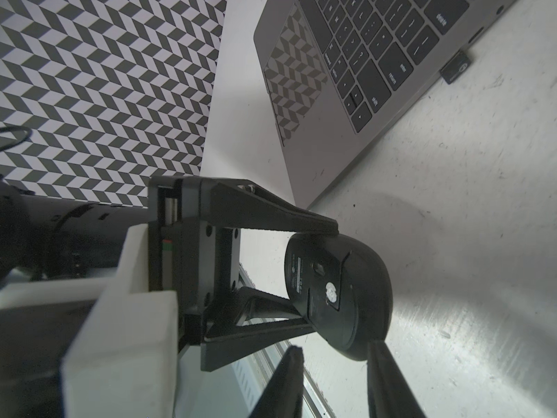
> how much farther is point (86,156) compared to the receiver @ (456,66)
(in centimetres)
The gap is 42.8 centimetres.
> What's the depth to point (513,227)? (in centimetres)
Maybe 9.6 centimetres.
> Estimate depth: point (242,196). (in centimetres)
Around 13.5 centimetres.
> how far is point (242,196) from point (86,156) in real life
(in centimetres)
approx 56.5 centimetres
